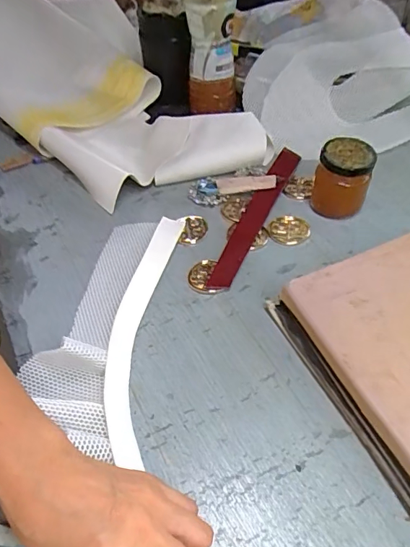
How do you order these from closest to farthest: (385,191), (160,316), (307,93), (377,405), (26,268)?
(377,405) < (160,316) < (26,268) < (385,191) < (307,93)

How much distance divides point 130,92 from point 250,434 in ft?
1.866

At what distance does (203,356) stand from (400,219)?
0.302 metres

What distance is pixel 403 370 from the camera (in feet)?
1.096

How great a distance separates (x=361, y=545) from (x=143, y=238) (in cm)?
38.1

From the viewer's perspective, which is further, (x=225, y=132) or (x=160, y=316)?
(x=225, y=132)

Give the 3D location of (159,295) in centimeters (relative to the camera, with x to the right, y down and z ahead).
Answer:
(-4.7, 2.8, 46.0)

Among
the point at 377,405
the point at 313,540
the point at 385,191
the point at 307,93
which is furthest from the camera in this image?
the point at 307,93

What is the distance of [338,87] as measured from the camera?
648 millimetres

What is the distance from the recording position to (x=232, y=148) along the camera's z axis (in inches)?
23.53

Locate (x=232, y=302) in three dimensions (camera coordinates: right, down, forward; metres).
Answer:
(0.028, 0.034, 0.446)

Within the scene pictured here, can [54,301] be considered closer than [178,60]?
Yes

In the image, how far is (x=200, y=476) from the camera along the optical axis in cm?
31.6

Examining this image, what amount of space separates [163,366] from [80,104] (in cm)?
47.2

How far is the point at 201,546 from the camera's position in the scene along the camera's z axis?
236 millimetres

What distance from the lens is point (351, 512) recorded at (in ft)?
0.960

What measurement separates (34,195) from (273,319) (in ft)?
1.183

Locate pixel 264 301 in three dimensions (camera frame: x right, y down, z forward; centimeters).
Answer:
(5.9, 3.2, 44.0)

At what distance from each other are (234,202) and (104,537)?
41.8 centimetres

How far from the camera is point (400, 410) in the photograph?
1.002 feet

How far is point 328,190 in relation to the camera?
1.678 ft

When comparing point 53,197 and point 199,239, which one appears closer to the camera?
point 199,239

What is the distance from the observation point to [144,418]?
1.167ft
